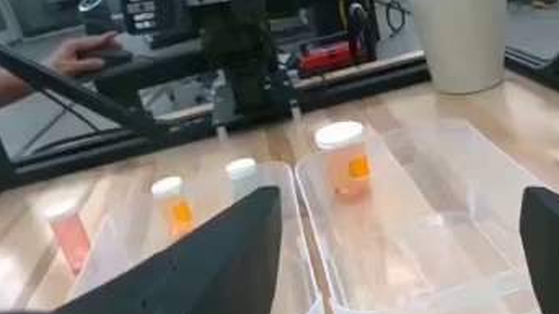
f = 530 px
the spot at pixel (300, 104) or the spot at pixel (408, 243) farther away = spot at pixel (300, 104)
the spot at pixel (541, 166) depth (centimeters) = 43.2
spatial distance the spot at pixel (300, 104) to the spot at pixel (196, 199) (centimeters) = 26.5
